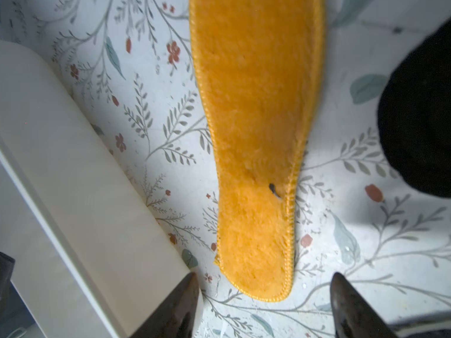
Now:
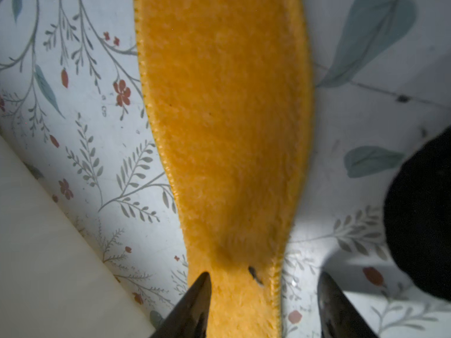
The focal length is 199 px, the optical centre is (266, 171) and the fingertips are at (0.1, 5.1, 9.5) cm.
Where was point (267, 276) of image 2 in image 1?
[283, 192]
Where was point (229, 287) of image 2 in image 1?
[252, 207]
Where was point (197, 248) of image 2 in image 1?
[228, 172]
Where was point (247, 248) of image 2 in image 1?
[269, 167]
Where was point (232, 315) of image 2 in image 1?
[254, 236]
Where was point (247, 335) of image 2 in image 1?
[265, 255]
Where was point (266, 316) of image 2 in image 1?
[282, 232]
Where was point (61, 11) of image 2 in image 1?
out of view
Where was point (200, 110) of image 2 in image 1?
[236, 55]
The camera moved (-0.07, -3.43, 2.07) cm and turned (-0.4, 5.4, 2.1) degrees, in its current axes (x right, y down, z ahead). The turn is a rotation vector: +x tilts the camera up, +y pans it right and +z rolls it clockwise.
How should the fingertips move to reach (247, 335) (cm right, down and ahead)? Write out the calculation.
Same point in image 1: (265, 255)
Lens distortion: small
Without the rotation = (265, 255) rotated by (0.4, -5.4, -2.1) degrees = (249, 254)
Shift in y = 254 - 335 = -81 px
Pixels from centre = 254 - 171 = 83 px
Depth = (focal length × move down - pixels from centre × move ahead) / shift = (199 × (-3.43) - 83 × 2.07) / (-81) = (-682.57 - 171.81) / (-81) = -854.38 / (-81) = 10.5 cm
Right of the camera ≈ -1.0 cm
Down from the camera ≈ 8.1 cm
From the fingertips = (right, down, depth) - fingertips = (-1.0, 8.1, 10.5) - (0.1, 5.1, 9.5) = (-1.1, 3.0, 1.0) cm
Would closing now pinch that exact spot? no
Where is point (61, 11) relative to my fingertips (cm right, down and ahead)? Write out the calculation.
Same point in image 1: out of view, so can't triangulate
Estimated depth ≈ 10.5 cm
Right of the camera ≈ -10.9 cm
Down from the camera ≈ -7.9 cm
From the fingertips = (right, down, depth) - fingertips = (-10.9, -7.9, 10.5) - (0.1, 5.1, 9.5) = (-11.0, -13.0, 1.0) cm
Would closing now pinch that exact spot? no
